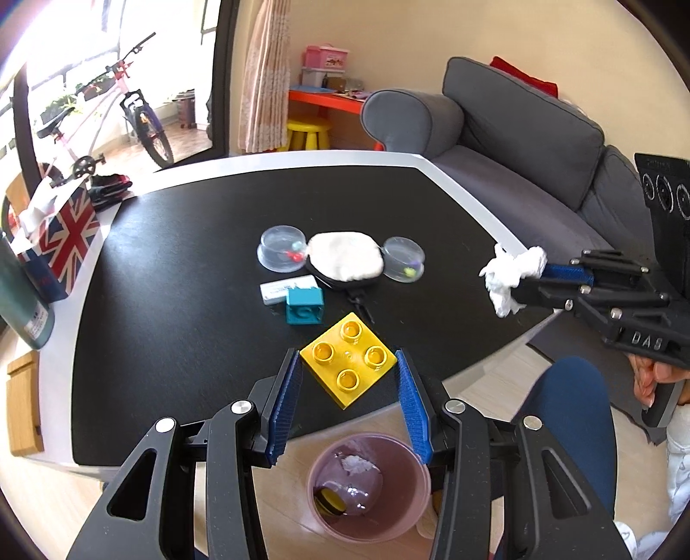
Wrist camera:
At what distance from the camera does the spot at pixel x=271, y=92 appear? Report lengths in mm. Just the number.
997
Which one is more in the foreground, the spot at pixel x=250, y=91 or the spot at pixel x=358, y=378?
spot at pixel x=358, y=378
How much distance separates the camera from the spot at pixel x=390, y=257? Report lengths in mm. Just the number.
299
